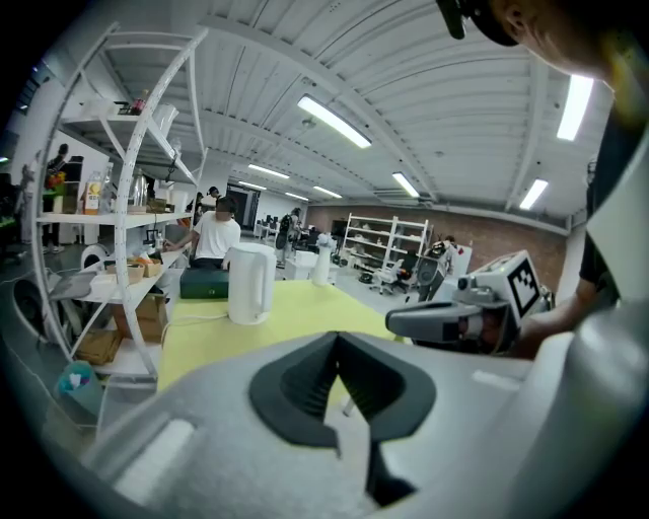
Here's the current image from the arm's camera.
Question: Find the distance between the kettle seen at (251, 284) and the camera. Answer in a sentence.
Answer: I'd say 0.41 meters.

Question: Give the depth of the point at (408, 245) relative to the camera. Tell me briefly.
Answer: 4.43 meters, roughly.

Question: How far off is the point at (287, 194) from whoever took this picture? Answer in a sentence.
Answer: I'd say 5.34 meters.

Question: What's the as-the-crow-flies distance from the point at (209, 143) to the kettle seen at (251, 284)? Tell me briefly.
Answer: roughly 4.97 meters

